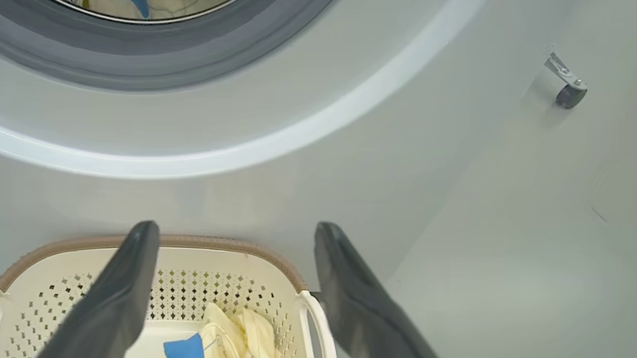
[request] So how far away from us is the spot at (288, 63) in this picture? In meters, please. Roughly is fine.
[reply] Looks like 0.30 m.
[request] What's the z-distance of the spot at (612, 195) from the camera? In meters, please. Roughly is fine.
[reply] Roughly 0.85 m from the viewpoint.
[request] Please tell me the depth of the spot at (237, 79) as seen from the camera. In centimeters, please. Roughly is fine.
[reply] Roughly 30 cm from the viewpoint.
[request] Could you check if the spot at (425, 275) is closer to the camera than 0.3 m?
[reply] No.
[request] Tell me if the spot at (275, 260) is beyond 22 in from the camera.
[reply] No.
